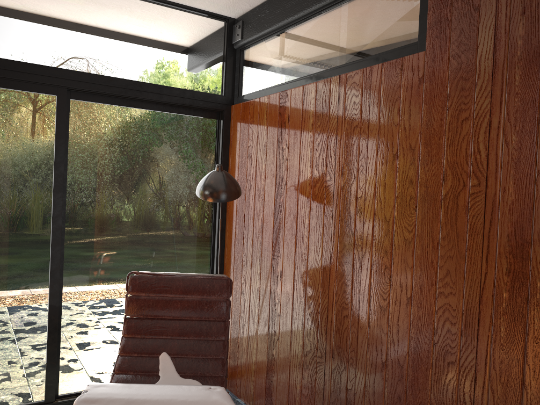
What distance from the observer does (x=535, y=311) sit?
1.52 metres

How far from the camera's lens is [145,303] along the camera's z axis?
261 cm

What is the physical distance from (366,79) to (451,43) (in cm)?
46

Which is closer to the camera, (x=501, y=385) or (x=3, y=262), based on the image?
(x=501, y=385)

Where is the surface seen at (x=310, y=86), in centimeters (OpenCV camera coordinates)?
(22, -63, 258)

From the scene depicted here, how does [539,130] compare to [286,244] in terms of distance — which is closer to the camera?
[539,130]

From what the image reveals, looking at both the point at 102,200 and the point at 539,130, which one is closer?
the point at 539,130

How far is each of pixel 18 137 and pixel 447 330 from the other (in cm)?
242

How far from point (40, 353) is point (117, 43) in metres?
1.92

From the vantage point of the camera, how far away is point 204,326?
8.58 ft

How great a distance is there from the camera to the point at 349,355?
2254mm

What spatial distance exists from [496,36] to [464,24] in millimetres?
154

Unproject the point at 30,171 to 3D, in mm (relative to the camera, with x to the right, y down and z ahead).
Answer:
(-1367, -176, 2719)

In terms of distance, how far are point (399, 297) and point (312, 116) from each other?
1071 millimetres

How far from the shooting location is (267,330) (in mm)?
2870

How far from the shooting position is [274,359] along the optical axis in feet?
9.17

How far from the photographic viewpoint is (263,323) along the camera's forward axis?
2.91 m

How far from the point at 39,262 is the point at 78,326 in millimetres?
474

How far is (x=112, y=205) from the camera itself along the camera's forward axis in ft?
9.89

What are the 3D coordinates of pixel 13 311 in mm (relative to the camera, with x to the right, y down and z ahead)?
(-1457, 618, 2701)

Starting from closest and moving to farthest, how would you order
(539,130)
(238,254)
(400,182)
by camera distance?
1. (539,130)
2. (400,182)
3. (238,254)

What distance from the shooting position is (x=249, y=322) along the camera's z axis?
306cm

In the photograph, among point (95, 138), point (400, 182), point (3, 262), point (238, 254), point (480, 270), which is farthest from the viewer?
point (238, 254)
